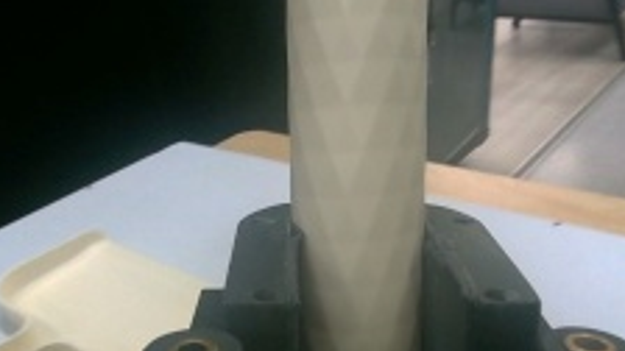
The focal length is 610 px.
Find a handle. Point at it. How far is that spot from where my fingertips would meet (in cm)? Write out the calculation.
Where the fingertips would meet: at (359, 296), depth ≈ 11.2 cm
Handle: at (355, 207), depth ≈ 8.9 cm
Ahead = object depth - fingertip depth = 8.9 - 11.2 = -2.3 cm
Right of the fingertips ≈ -0.2 cm
Down from the fingertips ≈ -1.4 cm
Total distance = sqrt(ahead^2 + right^2 + down^2) = sqrt((-2.3)^2 + (-0.2)^2 + (-1.4)^2) = 2.7 cm
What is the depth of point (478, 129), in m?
2.13
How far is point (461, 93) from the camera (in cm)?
192.2
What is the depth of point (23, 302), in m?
0.41
